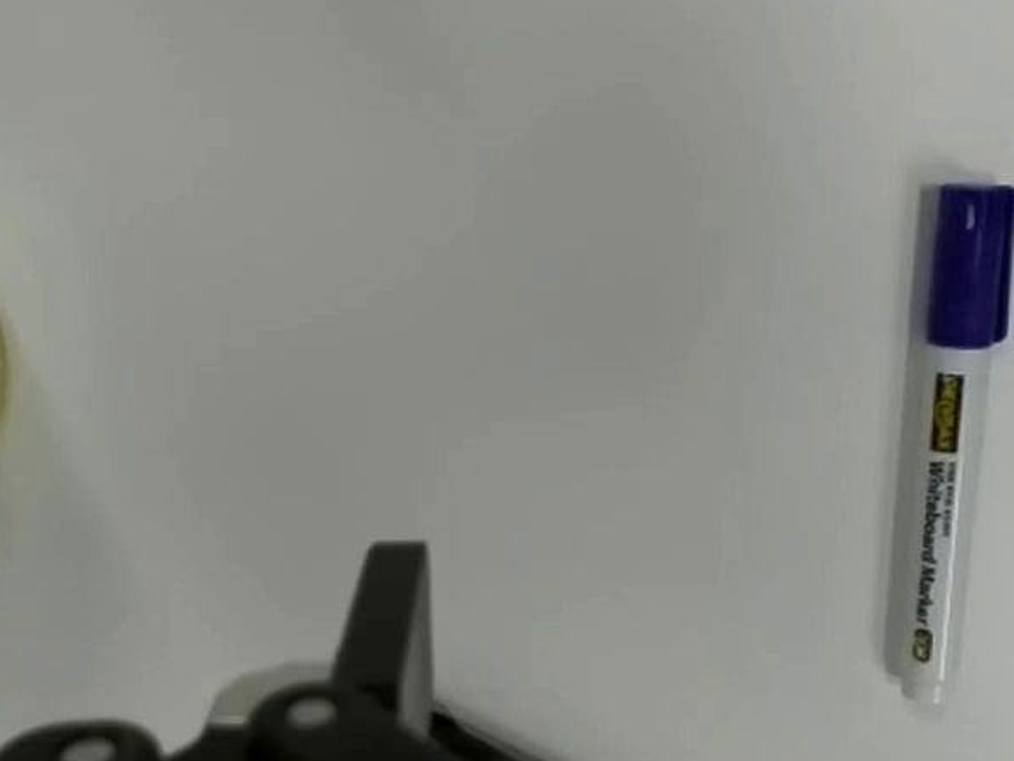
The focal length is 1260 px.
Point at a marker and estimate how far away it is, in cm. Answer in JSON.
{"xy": [971, 243], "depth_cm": 29.5}
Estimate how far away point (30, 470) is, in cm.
32.0
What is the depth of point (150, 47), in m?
0.292
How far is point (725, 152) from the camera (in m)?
0.300
